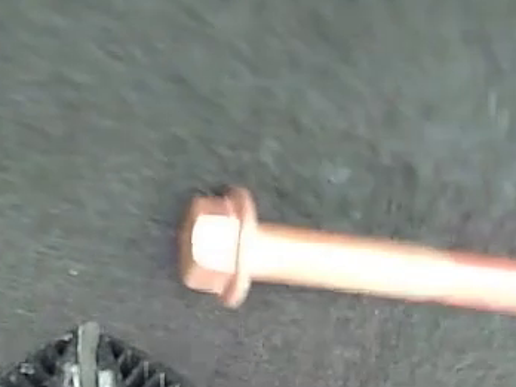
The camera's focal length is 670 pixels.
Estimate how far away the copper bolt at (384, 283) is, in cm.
13.9
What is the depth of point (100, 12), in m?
0.114
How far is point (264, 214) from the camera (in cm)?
13.2
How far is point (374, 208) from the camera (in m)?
0.128
